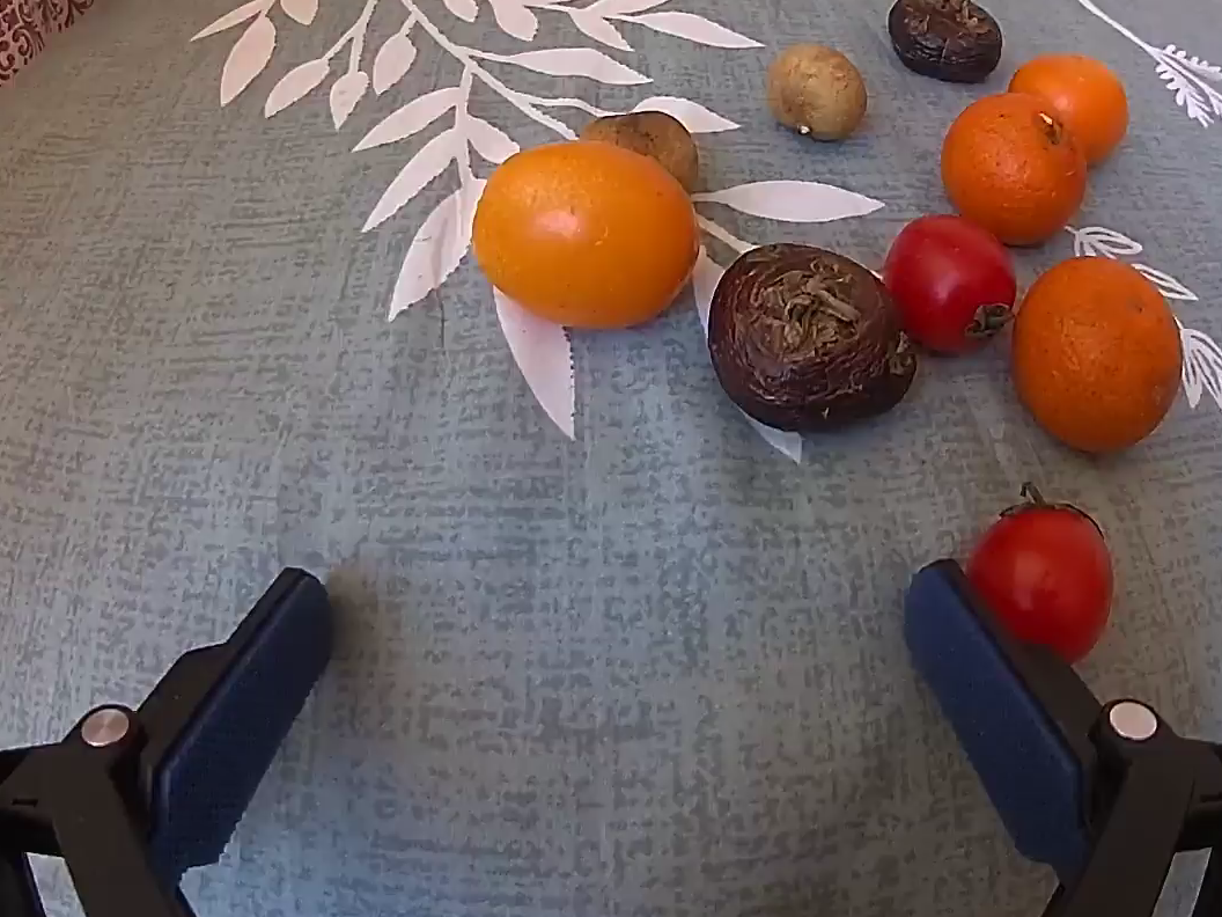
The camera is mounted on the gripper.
> Moving a pointer rightward across the image, is the large orange at pixel <583, 230> reached after the red fruit at pixel <950, 278>?
No.
> To tow the large orange at pixel <583, 230> farther from the red fruit at pixel <950, 278>, which way should the robot drag it, right or left?
Left.
